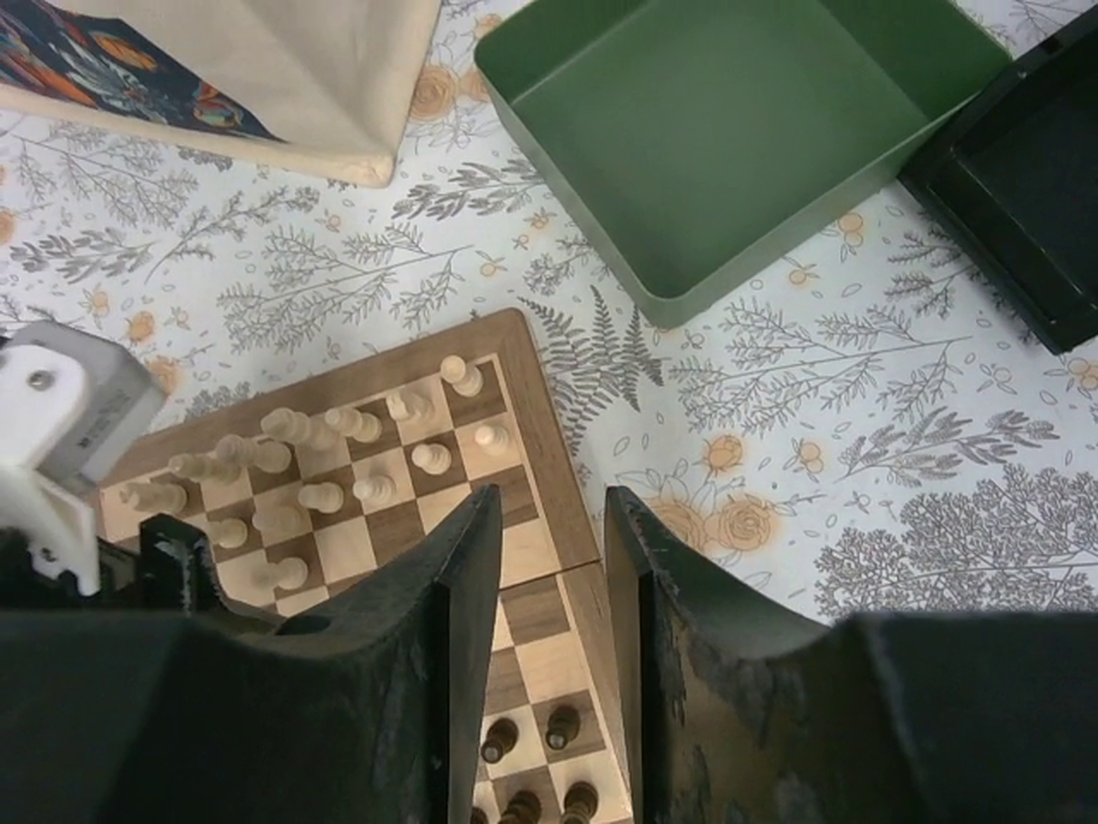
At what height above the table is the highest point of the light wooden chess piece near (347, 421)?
2.6 in

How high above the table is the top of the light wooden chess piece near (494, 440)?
2.1 in

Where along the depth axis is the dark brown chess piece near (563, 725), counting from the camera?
12.8 in

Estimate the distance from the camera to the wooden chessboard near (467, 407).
14.4 in

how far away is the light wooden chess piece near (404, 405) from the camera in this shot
13.1 in

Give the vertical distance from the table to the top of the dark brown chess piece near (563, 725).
1.7 in

